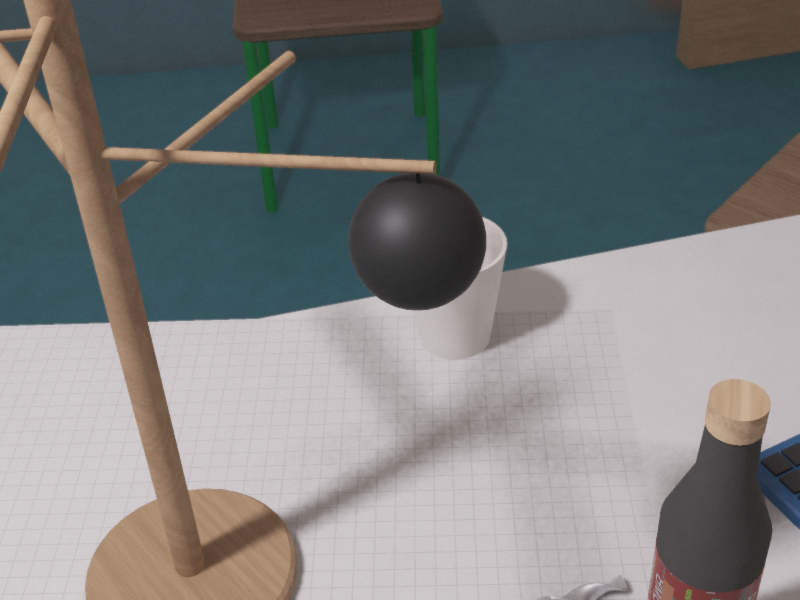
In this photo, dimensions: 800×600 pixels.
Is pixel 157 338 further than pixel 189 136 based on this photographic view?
Yes

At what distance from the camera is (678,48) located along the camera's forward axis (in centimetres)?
314.3

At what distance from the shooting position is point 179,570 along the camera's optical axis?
2.533 ft

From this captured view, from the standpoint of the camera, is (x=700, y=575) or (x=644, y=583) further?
(x=644, y=583)

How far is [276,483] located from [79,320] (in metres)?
1.655

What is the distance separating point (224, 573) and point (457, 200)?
0.361 meters

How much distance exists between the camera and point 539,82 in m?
3.096

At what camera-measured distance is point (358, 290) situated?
243.9cm

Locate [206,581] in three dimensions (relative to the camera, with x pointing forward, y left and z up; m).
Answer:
(0.771, 0.129, -0.188)

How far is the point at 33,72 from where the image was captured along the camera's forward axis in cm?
47.9

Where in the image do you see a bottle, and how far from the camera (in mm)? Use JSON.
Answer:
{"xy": [718, 506], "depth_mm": 601}

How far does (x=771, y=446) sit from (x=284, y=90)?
7.983ft

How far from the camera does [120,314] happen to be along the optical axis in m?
0.629

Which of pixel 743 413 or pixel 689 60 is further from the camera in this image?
pixel 689 60

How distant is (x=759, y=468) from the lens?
0.827 meters

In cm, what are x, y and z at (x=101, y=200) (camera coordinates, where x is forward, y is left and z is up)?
(58.3, 15.1, 5.0)

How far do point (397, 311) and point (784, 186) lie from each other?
3.533 feet

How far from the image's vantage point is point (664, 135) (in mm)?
2861
